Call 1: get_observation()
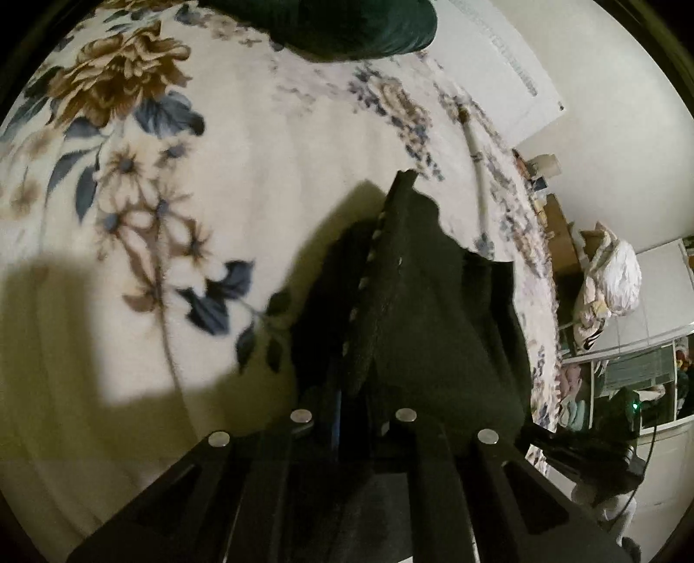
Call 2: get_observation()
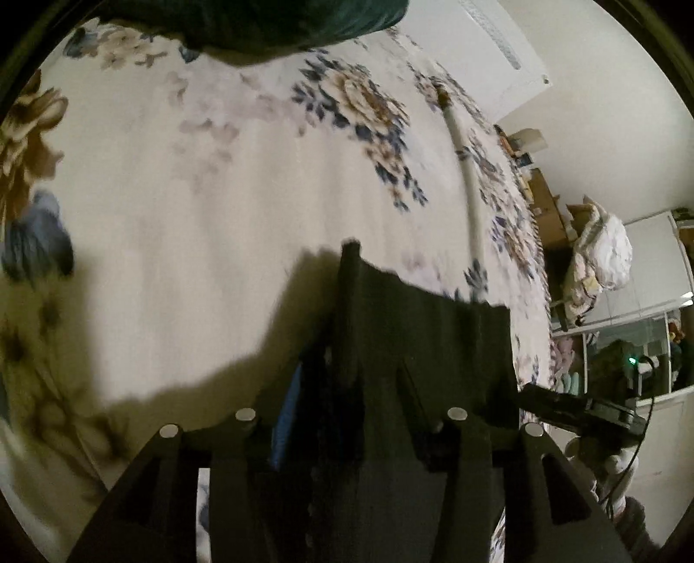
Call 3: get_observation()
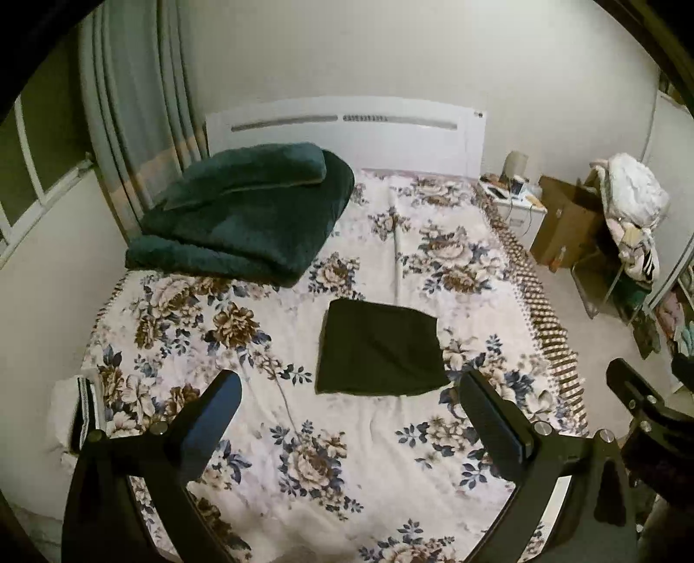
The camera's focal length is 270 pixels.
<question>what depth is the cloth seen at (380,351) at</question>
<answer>From the lens, the cloth seen at (380,351) is about 674 mm away.</answer>
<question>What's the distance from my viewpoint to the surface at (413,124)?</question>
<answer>The range from the camera to the surface at (413,124) is 1325 mm.</answer>
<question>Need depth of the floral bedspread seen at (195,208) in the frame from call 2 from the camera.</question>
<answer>The range from the camera to the floral bedspread seen at (195,208) in the frame from call 2 is 121 mm.</answer>
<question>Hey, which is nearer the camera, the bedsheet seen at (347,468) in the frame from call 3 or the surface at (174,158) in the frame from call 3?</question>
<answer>In the comparison between the bedsheet seen at (347,468) in the frame from call 3 and the surface at (174,158) in the frame from call 3, the closer to the camera is the bedsheet seen at (347,468) in the frame from call 3.</answer>
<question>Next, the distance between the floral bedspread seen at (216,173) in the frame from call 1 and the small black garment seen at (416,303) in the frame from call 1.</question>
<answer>The straight-line distance between the floral bedspread seen at (216,173) in the frame from call 1 and the small black garment seen at (416,303) in the frame from call 1 is 170 mm.</answer>
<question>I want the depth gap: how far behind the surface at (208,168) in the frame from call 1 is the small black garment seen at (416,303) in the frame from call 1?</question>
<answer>The small black garment seen at (416,303) in the frame from call 1 is more remote from the camera than the surface at (208,168) in the frame from call 1 by 69 mm.</answer>
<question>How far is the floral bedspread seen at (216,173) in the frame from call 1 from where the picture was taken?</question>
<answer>From where the picture was taken, the floral bedspread seen at (216,173) in the frame from call 1 is about 137 mm away.</answer>
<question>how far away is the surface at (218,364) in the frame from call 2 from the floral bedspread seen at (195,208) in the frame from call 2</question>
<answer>In the real scene, the floral bedspread seen at (195,208) in the frame from call 2 and the surface at (218,364) in the frame from call 2 are separated by 84 mm, point to point.</answer>
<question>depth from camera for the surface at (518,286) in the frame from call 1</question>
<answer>Relative to the camera, the surface at (518,286) in the frame from call 1 sits at a depth of 416 mm.</answer>
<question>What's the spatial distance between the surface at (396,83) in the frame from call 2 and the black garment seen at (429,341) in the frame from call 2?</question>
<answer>The actual distance between the surface at (396,83) in the frame from call 2 and the black garment seen at (429,341) in the frame from call 2 is close to 415 mm.</answer>
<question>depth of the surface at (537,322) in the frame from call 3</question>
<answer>The estimated depth of the surface at (537,322) in the frame from call 3 from the camera is 728 mm.</answer>
